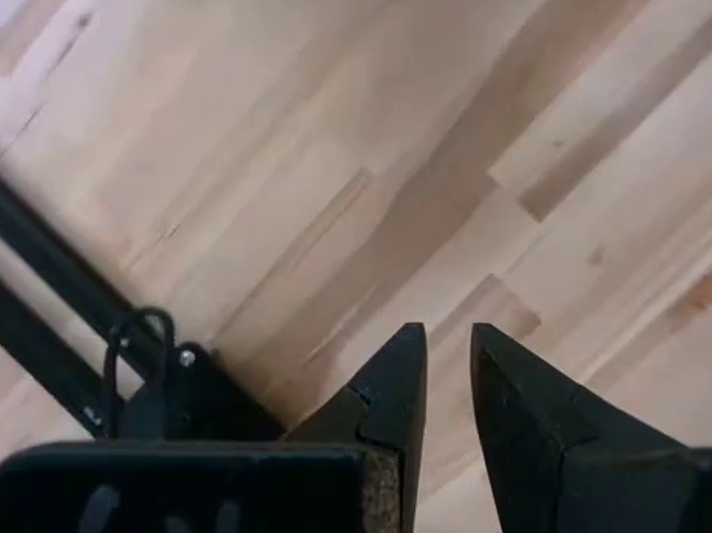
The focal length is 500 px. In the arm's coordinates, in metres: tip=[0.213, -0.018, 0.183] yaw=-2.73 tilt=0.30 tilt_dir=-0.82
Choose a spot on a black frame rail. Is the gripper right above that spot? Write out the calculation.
Black frame rail: at (3, 209)
Going straight down, the gripper lands at: (458, 268)
Offset right in the picture ≈ -0.290 m
Offset up in the picture ≈ 0.037 m
Picture right, in the arm's axes = (cos(yaw), sin(yaw)) = (cos(-2.73), sin(-2.73)) = (-0.916, -0.400)
Picture up, in the arm's axes = (-sin(yaw), cos(yaw)) = (0.400, -0.916)
Move = offset right × picture right + offset up × picture up = -0.290 × (-0.916, -0.400) + 0.037 × (0.400, -0.916) = (0.280, 0.082) m
New position = tip + move = (0.213, -0.018) + (0.280, 0.082) = (0.493, 0.064) m
Length of the move = √(0.280² + 0.082²) = 0.292 m
Lined up (within 0.02 m)? 0.292 ≥ 0.02, so no
